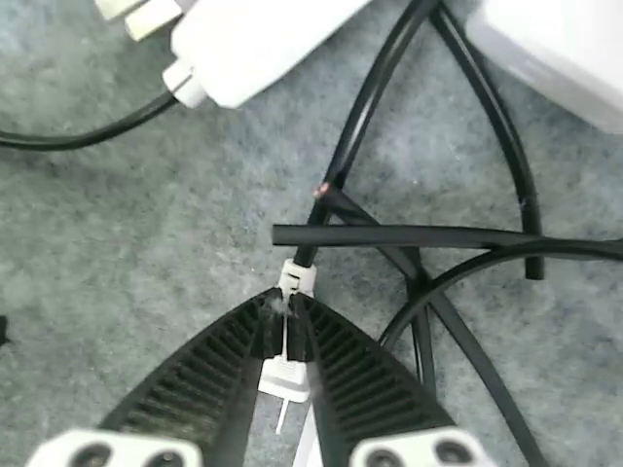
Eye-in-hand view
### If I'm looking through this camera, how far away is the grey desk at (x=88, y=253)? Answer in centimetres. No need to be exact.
14 centimetres

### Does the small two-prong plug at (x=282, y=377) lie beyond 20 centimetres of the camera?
no

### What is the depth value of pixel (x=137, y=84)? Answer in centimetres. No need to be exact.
13 centimetres

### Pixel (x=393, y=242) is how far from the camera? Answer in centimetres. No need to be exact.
11 centimetres

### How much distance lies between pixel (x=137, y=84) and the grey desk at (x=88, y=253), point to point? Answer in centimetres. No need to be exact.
6 centimetres

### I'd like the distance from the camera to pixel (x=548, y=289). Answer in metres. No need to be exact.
0.14 metres

